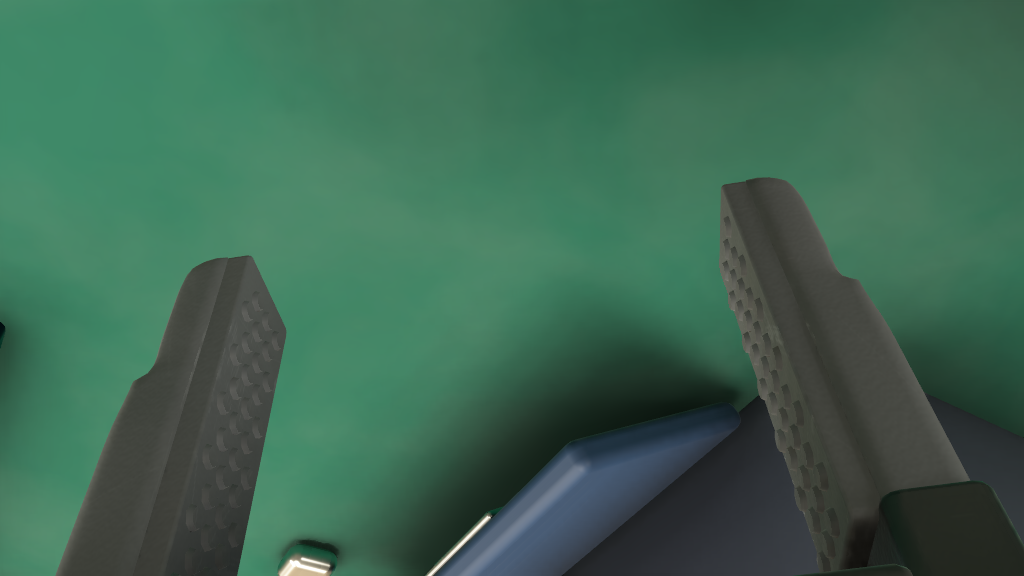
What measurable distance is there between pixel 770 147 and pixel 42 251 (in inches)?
6.13

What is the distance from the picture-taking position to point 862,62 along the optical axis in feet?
0.538

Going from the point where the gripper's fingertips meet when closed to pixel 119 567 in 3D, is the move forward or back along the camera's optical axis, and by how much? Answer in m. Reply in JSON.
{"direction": "back", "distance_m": 0.042}

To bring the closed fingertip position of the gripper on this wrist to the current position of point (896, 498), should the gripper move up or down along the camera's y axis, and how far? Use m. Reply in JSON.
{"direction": "down", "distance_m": 0.024}

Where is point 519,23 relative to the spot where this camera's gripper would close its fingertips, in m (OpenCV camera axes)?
(0.005, -0.044, 0.025)

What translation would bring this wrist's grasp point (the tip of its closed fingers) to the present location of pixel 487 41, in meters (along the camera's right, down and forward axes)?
(-0.001, -0.041, 0.027)

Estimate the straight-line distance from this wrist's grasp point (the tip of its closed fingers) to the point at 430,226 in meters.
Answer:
0.058

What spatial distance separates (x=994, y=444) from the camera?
23.2cm

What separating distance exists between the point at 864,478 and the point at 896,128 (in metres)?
0.112

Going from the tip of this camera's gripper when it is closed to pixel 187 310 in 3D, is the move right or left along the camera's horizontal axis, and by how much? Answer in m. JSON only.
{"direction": "left", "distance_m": 0.042}

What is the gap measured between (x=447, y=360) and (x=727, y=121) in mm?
89

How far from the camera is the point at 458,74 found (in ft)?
0.529

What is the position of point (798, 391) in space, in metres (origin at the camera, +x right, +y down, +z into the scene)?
(0.032, 0.011, 0.095)

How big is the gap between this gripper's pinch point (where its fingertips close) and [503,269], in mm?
64

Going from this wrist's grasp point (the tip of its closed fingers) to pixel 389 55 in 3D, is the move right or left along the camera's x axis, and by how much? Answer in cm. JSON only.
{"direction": "left", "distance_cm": 1.9}

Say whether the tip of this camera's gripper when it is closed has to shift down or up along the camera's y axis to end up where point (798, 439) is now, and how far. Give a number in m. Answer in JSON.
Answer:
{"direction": "down", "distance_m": 0.021}

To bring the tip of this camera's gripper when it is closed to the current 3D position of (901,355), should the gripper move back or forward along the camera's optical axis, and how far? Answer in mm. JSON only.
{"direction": "back", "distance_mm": 36}

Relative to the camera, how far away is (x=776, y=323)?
10.1cm

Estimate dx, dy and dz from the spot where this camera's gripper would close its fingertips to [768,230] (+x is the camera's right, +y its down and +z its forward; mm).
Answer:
(37, -3, -18)

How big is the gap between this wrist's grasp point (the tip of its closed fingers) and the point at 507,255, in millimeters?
62
